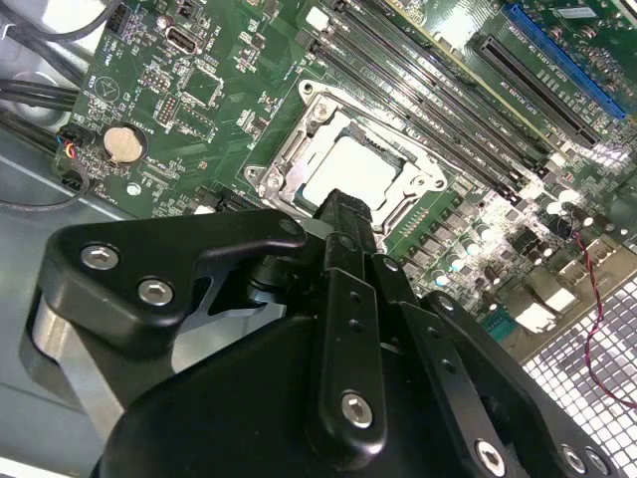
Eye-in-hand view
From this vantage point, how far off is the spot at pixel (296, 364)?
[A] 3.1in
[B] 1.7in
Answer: A
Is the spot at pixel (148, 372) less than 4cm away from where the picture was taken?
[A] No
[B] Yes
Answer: A
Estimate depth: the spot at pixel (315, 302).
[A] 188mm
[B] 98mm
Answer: B
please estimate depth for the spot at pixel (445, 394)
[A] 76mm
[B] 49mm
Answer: A
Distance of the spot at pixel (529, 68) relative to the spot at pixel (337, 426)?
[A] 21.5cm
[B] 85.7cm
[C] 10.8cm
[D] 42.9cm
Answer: A
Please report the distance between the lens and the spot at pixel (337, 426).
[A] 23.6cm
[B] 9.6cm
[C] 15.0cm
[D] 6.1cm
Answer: D
